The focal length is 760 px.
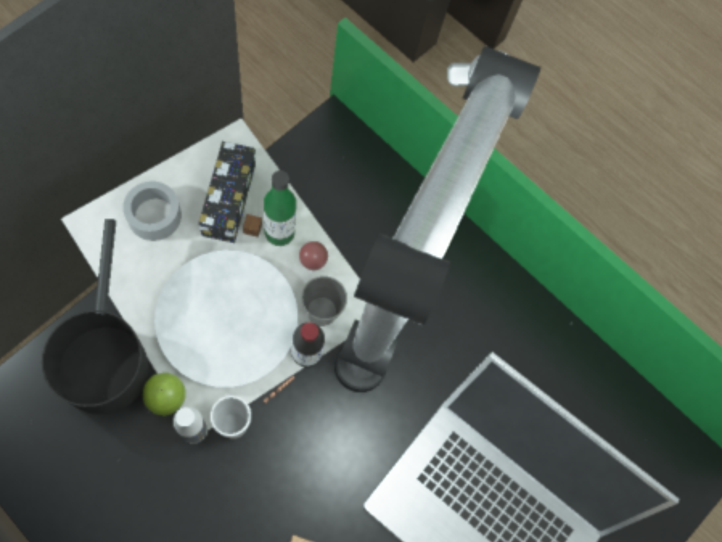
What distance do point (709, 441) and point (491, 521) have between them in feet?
1.457

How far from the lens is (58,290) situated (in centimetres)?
206.1

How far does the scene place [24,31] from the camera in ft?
4.205

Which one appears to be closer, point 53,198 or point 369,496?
point 369,496

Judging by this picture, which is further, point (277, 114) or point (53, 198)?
point (277, 114)

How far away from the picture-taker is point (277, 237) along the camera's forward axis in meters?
1.432

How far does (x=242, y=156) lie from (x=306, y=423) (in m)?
0.525

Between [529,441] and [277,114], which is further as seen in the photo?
[277,114]

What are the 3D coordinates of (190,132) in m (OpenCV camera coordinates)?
(-0.453, -0.368, 1.989)

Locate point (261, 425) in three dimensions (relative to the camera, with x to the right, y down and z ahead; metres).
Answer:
(-0.181, 0.280, 1.354)

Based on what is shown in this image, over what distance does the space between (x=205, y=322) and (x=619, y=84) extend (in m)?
1.841

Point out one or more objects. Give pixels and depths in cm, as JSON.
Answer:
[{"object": "cup", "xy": [324, 299], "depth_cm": 144.3}, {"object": "bottle", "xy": [280, 211], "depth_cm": 133.6}, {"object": "ball", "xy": [314, 256], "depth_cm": 141.8}]

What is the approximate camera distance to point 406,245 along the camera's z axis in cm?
79.1

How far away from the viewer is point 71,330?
132.7 cm

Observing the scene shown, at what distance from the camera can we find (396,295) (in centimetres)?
76.8

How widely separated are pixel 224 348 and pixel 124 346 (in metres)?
0.184

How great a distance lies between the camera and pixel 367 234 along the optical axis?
150.7cm

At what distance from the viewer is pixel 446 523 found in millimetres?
1319
